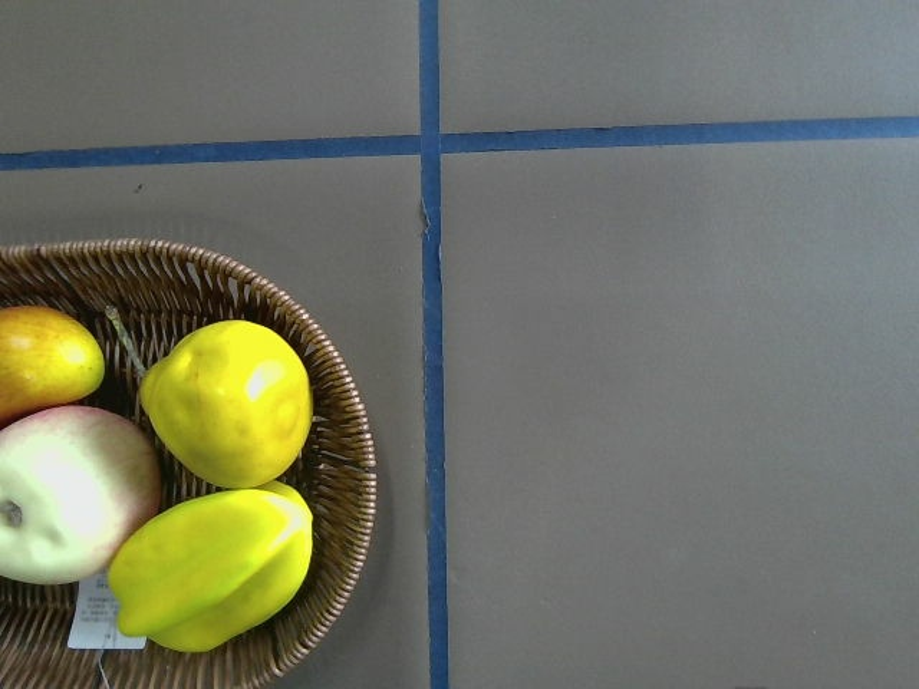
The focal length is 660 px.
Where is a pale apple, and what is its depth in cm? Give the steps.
Position in the image: (81, 484)
Edges: (80, 406), (80, 579)
Span in pixels = 579 - 406 = 173 px
Actual span ≈ 7.9 cm
Depth = focal length * actual span / span in pixels = 660 * 7.9 / 173 = 30.1 cm
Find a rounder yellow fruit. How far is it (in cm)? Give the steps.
Position in the image: (227, 398)
Edges: (179, 341), (289, 464)
Span in pixels = sqrt((289 - 179)^2 + (464 - 341)^2) = 165 px
Actual span ≈ 7.3 cm
Depth = focal length * actual span / span in pixels = 660 * 7.3 / 165 = 29.2 cm
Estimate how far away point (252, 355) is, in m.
0.286
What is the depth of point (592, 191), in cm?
34.1
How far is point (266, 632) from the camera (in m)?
0.329
